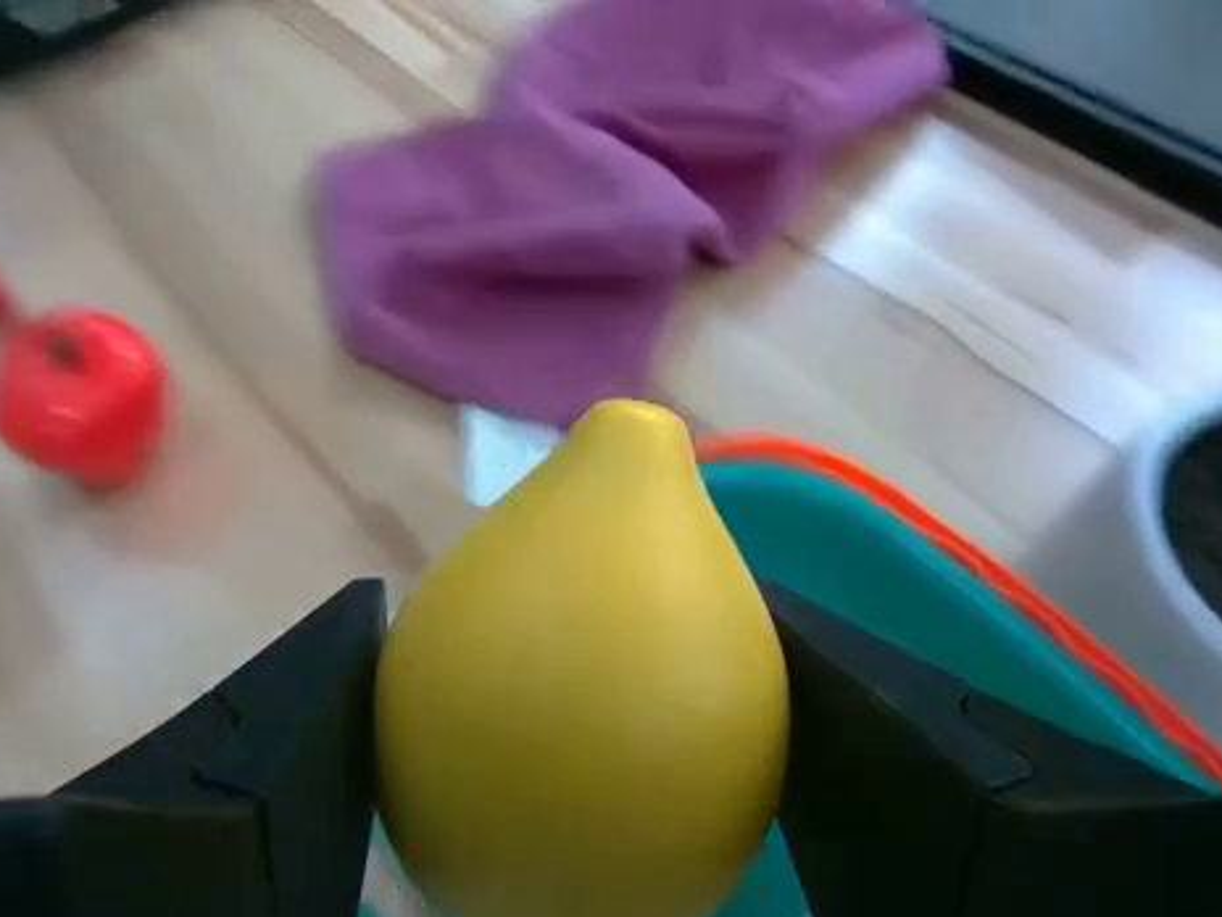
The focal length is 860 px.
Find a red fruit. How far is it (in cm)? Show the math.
Position in the image: (75, 380)
Endpoints: (47, 467), (110, 314)
Apparent span = sqrt((110 - 47)^2 + (467 - 314)^2) = 165 px
Real span: about 5.5 cm
Distance from the camera = focal length * real span / apparent span = 860 * 5.5 / 165 = 28.7 cm
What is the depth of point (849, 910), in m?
0.078
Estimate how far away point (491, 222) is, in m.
0.337
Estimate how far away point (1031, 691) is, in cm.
17.8
